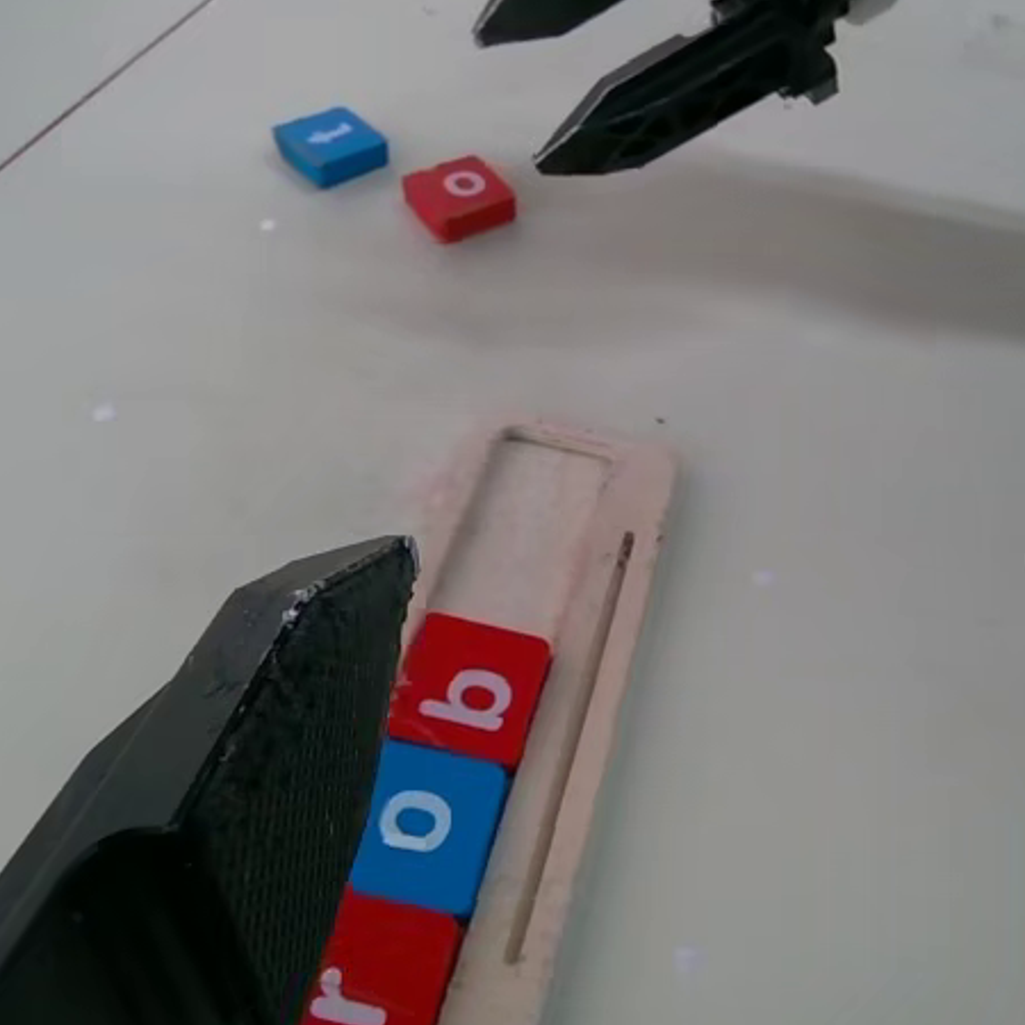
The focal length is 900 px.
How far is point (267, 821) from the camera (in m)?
0.067
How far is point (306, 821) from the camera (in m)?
0.073
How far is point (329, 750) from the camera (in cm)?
7.8
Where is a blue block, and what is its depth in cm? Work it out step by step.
Pixel: (424, 850)
Opposite edges: (410, 903), (449, 755)
Size in the image = sqrt((449 - 410)^2 + (903 - 755)^2) = 153 px
True size: about 3.0 cm
Depth = focal length * true size / size in the image = 900 * 3.0 / 153 = 17.6 cm
